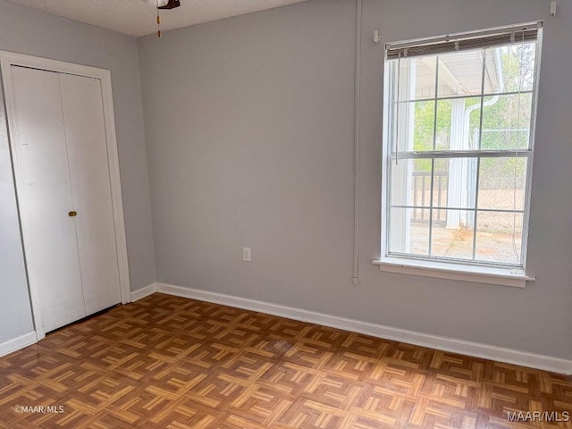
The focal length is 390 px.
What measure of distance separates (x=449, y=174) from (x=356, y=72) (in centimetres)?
94

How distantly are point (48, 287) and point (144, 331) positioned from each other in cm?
80

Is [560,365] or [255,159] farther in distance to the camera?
[255,159]

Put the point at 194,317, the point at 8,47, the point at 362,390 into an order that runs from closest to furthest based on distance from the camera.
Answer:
the point at 362,390, the point at 8,47, the point at 194,317

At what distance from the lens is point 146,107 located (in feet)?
11.9

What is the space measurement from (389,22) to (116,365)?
287 centimetres

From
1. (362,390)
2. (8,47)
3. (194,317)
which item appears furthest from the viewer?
(194,317)

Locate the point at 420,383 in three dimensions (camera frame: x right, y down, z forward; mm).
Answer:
(788, 993, 2287)

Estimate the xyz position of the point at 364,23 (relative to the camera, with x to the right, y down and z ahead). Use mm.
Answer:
(524, -1278, 2613)

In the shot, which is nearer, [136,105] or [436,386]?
[436,386]

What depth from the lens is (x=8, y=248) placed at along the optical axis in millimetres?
2719

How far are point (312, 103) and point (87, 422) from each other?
2.41 metres

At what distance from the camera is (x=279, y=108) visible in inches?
118

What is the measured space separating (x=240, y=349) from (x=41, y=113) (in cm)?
225

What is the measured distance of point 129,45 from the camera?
3.50 meters

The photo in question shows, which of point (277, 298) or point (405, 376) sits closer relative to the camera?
point (405, 376)

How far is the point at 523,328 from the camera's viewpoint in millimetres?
2426

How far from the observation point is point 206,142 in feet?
11.1

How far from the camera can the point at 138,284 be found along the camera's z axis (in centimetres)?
372

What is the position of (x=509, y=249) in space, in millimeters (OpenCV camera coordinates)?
(1439, 227, 2508)

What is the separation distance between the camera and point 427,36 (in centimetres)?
245

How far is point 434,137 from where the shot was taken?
2607 millimetres

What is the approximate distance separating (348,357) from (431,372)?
52cm
